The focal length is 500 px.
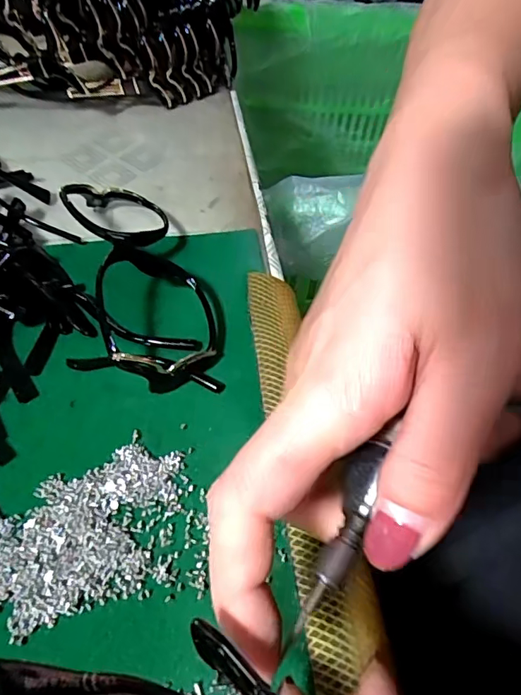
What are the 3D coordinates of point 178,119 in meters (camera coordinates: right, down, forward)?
(-0.063, -0.176, 0.385)

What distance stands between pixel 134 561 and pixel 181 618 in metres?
0.027

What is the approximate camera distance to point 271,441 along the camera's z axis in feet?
0.435

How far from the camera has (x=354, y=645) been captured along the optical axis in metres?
0.177

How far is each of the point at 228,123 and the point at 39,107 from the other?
0.473 ft

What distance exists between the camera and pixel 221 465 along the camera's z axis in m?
0.215

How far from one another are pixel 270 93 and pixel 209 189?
0.566 m

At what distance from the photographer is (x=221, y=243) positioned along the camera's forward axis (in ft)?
0.985

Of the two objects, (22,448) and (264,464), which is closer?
(264,464)

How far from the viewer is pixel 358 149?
0.877 m

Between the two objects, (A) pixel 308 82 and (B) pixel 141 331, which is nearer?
(B) pixel 141 331

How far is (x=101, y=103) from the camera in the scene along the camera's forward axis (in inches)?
15.34

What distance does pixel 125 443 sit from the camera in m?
0.218

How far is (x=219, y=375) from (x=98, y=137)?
0.742 feet

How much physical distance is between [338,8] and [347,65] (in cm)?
7.6

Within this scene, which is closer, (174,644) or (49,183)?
(174,644)

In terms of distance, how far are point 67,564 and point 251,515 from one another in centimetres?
9.7

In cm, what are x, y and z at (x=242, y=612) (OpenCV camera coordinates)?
(-0.4, 6.5, 12.5)

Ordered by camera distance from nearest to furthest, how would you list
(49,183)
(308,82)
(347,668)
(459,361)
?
(459,361) < (347,668) < (49,183) < (308,82)

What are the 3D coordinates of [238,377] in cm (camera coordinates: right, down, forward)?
(-1.1, 1.5, 24.4)

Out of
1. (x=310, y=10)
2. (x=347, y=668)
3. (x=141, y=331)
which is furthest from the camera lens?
(x=310, y=10)

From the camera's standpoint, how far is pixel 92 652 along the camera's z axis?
17.1 cm

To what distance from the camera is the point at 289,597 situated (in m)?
0.188
